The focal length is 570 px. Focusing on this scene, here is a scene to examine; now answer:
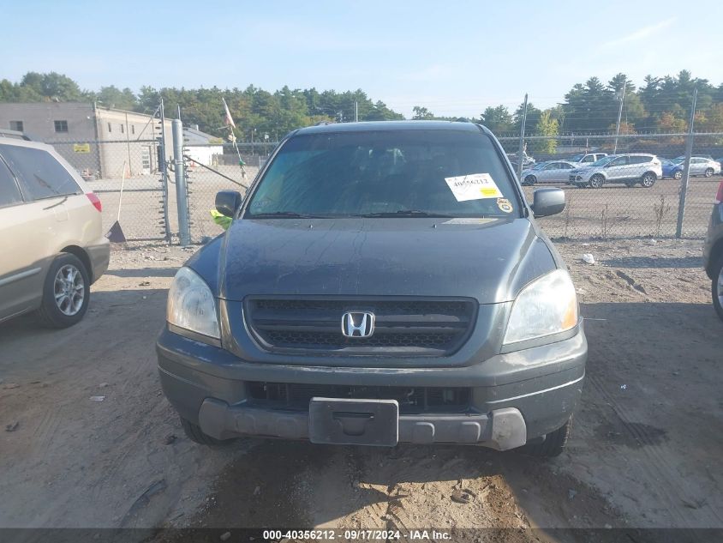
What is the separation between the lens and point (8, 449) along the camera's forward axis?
342 cm

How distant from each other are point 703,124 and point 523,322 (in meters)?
31.1

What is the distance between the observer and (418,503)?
2772mm

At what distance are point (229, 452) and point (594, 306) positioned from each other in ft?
14.4

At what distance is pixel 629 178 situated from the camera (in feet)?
89.1

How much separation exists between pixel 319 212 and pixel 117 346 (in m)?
2.71

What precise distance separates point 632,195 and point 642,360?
1936 centimetres

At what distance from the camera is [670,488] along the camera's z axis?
114 inches

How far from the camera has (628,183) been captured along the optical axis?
27.3 metres

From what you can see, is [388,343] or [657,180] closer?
[388,343]

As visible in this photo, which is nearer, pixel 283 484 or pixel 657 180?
pixel 283 484

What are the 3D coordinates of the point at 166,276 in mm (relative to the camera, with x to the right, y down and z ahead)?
(-2707, 72, 7857)

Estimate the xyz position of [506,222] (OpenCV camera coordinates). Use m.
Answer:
(0.85, -0.28, 3.30)

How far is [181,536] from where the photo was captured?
2564mm

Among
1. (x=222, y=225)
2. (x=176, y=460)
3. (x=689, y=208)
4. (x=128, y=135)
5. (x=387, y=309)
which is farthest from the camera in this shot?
(x=128, y=135)

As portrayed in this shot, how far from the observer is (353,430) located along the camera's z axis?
2.43 metres

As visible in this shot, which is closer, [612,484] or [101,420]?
[612,484]

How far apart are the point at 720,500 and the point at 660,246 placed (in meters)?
7.46

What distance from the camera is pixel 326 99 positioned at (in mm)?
66185

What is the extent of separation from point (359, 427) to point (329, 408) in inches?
6.0

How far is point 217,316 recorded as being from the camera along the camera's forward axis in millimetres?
2650

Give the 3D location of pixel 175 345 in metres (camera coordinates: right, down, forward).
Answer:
(-0.91, 0.36, 2.75)

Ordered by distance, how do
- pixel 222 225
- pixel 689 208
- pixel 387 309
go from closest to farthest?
pixel 387 309 < pixel 222 225 < pixel 689 208
